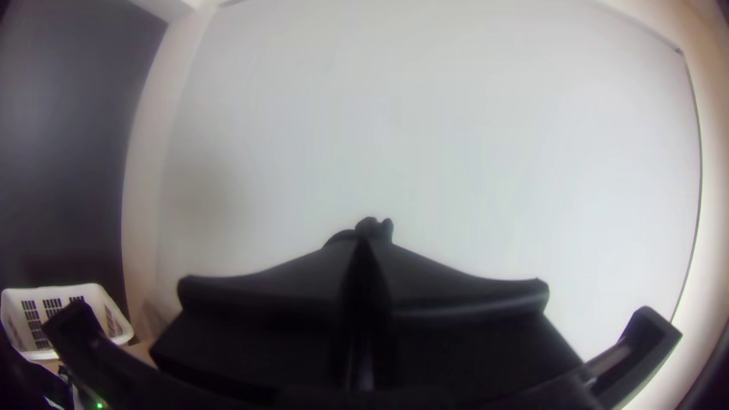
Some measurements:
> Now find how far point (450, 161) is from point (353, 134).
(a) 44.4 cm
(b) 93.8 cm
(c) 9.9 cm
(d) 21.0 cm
d
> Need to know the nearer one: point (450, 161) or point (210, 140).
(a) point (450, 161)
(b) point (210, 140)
a
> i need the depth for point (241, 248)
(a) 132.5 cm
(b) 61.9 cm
b
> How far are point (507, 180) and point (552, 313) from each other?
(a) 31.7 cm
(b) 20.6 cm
a
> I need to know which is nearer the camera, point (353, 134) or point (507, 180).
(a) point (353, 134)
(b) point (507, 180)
b
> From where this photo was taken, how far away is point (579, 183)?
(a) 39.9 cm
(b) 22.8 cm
a
